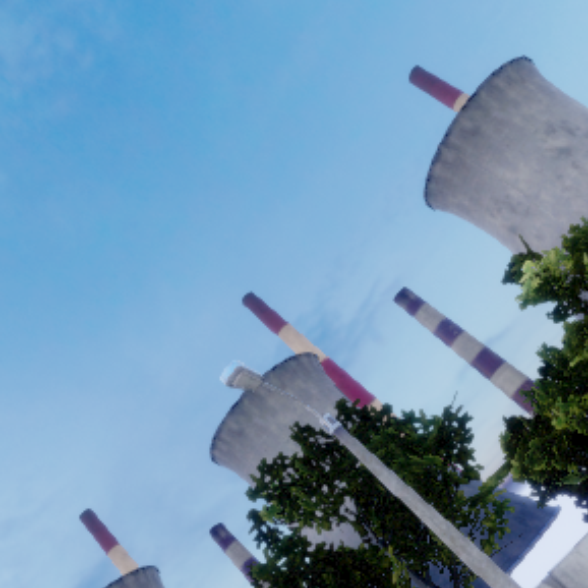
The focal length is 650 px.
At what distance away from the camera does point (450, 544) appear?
11.8 meters

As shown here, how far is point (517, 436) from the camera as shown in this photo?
1841 centimetres

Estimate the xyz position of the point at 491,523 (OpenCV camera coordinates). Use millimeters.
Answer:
(5107, 6007, 16180)

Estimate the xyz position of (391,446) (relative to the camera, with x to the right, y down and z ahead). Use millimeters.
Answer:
(2784, 4413, 17940)

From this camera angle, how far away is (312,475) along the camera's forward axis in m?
17.0

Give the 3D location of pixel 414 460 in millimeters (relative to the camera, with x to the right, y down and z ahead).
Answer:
(2893, 4078, 15172)

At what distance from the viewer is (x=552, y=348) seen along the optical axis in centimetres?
1796

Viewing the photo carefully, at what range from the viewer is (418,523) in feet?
59.4

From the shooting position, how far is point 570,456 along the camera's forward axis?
17370 mm

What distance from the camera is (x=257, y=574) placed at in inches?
556

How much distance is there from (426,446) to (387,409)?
2.98 metres

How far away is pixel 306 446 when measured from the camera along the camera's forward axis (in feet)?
56.5

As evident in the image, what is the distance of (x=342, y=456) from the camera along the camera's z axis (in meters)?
16.4
